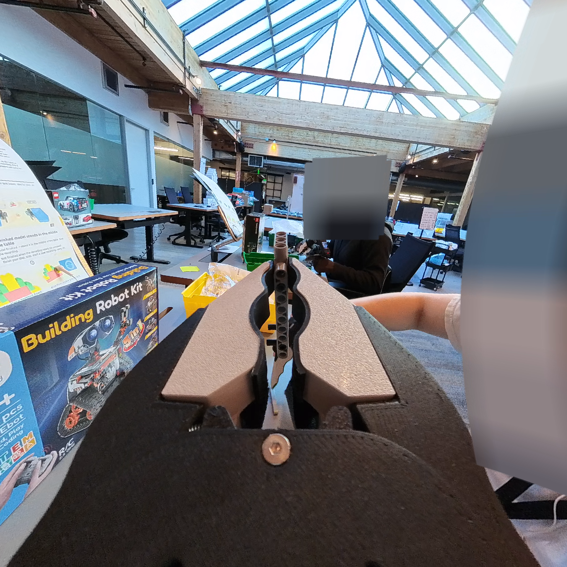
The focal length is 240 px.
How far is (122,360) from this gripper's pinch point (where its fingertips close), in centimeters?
42.3

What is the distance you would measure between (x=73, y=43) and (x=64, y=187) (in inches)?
151.06

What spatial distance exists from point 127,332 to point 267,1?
23.753 feet

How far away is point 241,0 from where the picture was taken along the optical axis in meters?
4.635

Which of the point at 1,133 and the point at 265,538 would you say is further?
the point at 1,133

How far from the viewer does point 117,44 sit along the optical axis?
4.403 metres

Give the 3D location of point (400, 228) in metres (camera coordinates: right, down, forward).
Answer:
(2.273, -1.072, 4.630)

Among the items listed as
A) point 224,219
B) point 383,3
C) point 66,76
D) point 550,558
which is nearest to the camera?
point 550,558

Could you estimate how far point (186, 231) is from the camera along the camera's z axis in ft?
15.024

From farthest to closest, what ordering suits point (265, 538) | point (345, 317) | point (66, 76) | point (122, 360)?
1. point (66, 76)
2. point (122, 360)
3. point (345, 317)
4. point (265, 538)

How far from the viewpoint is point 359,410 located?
0.061 meters

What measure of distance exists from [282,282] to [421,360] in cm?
224.3

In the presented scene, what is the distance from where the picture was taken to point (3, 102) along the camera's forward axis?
3.208 metres

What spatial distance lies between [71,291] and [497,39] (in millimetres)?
7365

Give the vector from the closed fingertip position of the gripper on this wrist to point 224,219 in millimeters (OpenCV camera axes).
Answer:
(-348, -366, 1255)

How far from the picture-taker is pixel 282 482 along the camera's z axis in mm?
45

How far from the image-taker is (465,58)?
4.831 m

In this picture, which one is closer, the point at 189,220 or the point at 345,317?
the point at 345,317

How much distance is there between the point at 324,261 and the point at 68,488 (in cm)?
125.9

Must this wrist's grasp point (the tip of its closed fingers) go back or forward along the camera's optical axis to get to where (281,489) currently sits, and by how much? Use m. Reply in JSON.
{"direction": "back", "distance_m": 0.108}

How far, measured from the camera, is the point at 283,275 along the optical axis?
0.421ft

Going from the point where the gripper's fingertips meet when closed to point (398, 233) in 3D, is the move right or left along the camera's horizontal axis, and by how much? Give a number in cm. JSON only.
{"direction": "right", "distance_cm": 217.2}

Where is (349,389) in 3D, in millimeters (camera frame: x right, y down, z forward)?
(18, 29, 65)

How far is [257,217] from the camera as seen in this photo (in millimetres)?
1280

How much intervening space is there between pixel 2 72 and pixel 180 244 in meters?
3.059

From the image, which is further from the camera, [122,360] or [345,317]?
[122,360]

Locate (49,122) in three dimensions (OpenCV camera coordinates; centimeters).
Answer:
(-373.7, -256.7, 379.8)
